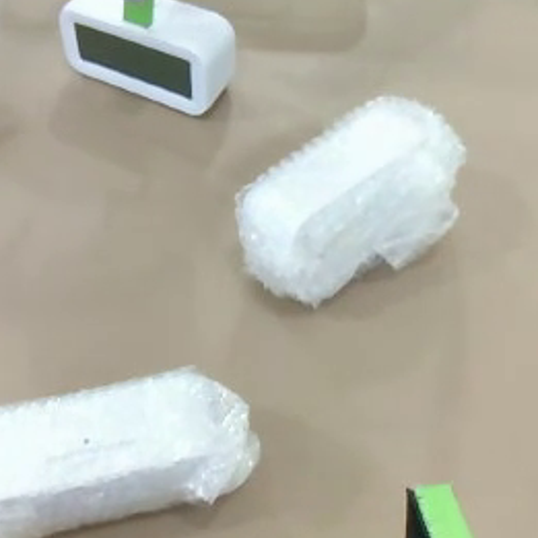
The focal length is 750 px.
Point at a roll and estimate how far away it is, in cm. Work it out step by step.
Position in the image: (79, 456)
Endpoints: (61, 396), (92, 524)
Size in the image = √((92 - 61)² + (524 - 396)²) = 132 px
Actual size ≈ 7.2 cm
Depth = focal length × actual size / size in the image = 750 × 7.2 / 132 = 40.9 cm
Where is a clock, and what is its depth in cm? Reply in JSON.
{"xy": [145, 44], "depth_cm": 53.8}
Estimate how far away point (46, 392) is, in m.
0.475
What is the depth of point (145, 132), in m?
0.575
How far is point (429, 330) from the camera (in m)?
0.484
